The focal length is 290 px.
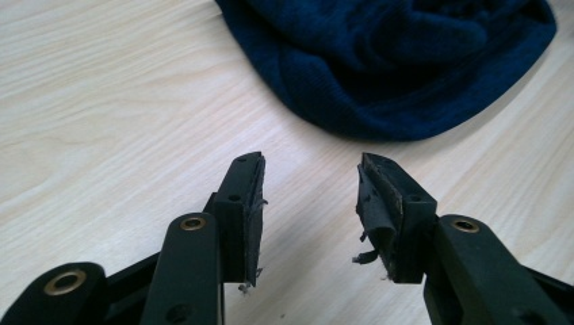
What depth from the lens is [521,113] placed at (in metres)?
0.18

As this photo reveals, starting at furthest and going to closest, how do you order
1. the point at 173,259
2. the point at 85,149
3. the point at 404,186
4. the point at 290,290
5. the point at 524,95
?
the point at 524,95 → the point at 85,149 → the point at 290,290 → the point at 404,186 → the point at 173,259

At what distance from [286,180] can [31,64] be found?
0.17 m

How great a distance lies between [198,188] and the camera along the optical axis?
14.3 cm

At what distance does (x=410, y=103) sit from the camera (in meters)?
0.17

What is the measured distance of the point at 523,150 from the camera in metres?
0.16

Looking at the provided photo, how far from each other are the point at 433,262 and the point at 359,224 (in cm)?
7.0

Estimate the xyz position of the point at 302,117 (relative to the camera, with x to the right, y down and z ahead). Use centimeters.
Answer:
(1.0, -2.6, 17.0)

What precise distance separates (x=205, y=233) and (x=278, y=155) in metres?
0.09

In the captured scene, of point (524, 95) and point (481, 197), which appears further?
point (524, 95)

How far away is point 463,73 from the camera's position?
186 millimetres

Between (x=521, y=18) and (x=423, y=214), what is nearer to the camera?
(x=423, y=214)

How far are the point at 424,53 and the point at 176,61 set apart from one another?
0.14 meters

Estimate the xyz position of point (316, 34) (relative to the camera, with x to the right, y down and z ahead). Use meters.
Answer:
(0.016, -0.066, 0.153)

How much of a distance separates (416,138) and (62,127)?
188 millimetres

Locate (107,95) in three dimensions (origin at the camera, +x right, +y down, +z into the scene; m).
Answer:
(-0.101, -0.038, 0.165)

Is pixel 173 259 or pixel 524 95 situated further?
pixel 524 95

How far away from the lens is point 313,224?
0.459ft

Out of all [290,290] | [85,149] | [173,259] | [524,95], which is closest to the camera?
[173,259]

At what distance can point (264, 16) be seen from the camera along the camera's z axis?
170 millimetres

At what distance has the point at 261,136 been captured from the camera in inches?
6.40

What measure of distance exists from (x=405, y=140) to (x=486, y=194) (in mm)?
49

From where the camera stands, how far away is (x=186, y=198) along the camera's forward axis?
14.0 cm
